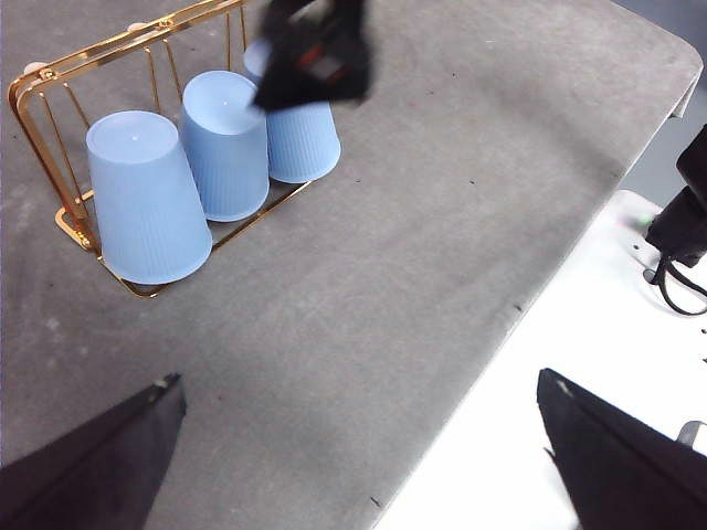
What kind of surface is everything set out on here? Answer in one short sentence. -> There is a mottled grey covering with a white surface beside it.
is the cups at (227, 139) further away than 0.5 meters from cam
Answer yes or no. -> No.
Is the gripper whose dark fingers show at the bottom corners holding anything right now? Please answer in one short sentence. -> No, there is nothing between its fingers.
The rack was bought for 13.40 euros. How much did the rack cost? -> 13.40 euros
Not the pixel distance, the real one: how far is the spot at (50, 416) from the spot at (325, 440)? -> 0.203 meters.
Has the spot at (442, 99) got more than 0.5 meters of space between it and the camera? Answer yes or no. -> Yes.
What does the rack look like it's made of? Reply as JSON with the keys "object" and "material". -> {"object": "rack", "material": "metal"}
